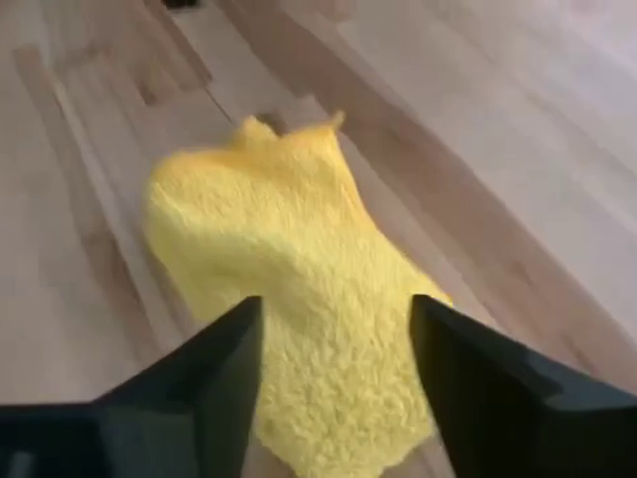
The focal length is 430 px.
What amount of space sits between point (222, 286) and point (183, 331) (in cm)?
2.5

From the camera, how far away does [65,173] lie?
22.5cm

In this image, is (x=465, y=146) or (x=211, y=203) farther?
(x=465, y=146)

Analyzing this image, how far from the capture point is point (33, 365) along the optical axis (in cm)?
17.5

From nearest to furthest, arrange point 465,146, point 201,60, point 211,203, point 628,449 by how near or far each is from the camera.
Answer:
point 628,449 → point 211,203 → point 465,146 → point 201,60

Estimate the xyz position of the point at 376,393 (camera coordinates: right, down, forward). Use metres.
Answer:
(0.022, 0.060, 0.166)

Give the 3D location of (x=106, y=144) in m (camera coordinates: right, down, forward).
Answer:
(-0.119, -0.053, 0.235)

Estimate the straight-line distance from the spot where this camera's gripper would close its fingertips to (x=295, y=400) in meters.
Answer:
0.074

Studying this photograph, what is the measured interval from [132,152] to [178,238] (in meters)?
0.080

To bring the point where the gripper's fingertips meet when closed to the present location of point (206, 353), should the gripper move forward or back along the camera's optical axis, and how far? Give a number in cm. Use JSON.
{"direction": "back", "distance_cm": 3.8}

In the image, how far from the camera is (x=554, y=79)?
263 millimetres

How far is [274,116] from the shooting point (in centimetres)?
24.6

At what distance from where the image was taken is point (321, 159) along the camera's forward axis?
20.4cm

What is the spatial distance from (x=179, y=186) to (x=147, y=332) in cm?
6.6

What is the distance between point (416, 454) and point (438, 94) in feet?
0.634

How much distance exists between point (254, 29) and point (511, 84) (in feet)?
0.547

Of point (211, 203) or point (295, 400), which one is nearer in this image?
point (295, 400)

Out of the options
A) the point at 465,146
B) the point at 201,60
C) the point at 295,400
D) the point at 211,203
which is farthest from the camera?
the point at 201,60

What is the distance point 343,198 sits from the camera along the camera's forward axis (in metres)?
0.199

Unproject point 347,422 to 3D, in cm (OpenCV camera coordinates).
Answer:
(1.1, 7.0, 16.4)

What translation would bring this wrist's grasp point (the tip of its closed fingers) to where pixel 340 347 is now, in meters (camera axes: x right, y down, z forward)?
(0.003, 0.025, 0.062)

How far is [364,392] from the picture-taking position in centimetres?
16.6

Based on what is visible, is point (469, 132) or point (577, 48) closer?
point (469, 132)

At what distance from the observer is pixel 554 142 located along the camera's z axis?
23.9 centimetres

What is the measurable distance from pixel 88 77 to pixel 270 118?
4.81 inches

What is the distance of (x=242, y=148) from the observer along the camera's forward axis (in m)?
0.219

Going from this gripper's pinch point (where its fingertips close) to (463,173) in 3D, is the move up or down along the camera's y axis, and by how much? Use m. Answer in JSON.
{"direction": "up", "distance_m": 0.053}
